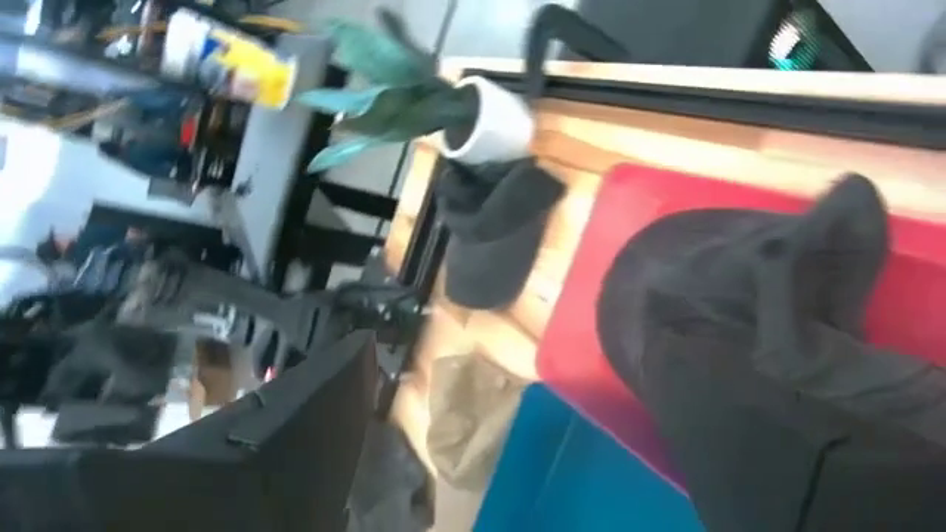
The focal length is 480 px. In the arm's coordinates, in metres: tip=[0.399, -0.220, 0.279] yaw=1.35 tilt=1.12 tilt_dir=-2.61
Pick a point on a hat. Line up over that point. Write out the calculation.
Hat: pixel (497, 198)
Where the gripper would land: (903, 406)
Offset right in the picture ~ -0.264 m
Offset up in the picture ~ 0.223 m
Picture right, in the arm's axes = (cos(yaw), sin(yaw)) = (cos(1.35), sin(1.35)) = (0.219, 0.976)
Picture up, in the arm's axes = (-sin(yaw), cos(yaw)) = (-0.976, 0.219)
Move = offset right * picture right + offset up * picture up = -0.264 * (0.219, 0.976) + 0.223 * (-0.976, 0.219) = (-0.275, -0.209) m
Target = tip + move = (0.399, -0.220) + (-0.275, -0.209) = (0.124, -0.429) m
Length of the move = sqrt((-0.275)**2 + (-0.209)**2) = 0.345 m
Lined up already (within 0.02 m)? 0.345 >= 0.02, so no
